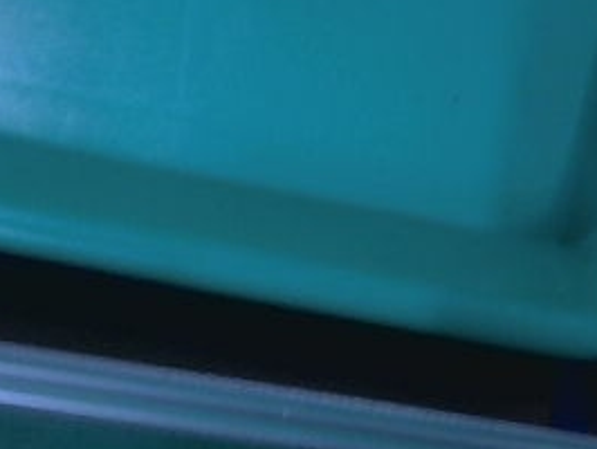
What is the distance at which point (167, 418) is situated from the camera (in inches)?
7.58

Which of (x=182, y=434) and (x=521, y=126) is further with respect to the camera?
(x=521, y=126)

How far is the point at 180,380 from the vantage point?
21.0 cm

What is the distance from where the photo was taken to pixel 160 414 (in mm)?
194

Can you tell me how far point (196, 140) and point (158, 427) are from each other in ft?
0.258

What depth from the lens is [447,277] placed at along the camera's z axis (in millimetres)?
232

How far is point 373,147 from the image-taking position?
0.800ft

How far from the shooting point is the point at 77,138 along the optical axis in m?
0.247

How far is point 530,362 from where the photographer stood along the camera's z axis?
25.4 cm

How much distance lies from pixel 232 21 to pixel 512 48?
0.208 ft

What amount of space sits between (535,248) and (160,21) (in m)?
0.101

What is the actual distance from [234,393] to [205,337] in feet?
0.169

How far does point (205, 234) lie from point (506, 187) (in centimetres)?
7.1

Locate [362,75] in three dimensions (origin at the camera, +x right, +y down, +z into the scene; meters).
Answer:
(0.015, -0.034, 0.240)

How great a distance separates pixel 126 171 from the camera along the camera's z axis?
246 mm

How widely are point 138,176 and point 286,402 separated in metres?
0.070

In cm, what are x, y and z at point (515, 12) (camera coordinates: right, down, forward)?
(4.8, -4.7, 23.5)

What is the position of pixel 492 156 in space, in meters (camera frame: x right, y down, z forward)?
(0.045, -0.016, 0.243)

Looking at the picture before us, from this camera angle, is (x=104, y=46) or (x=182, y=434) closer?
(x=182, y=434)

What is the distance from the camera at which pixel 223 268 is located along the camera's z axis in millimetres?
230
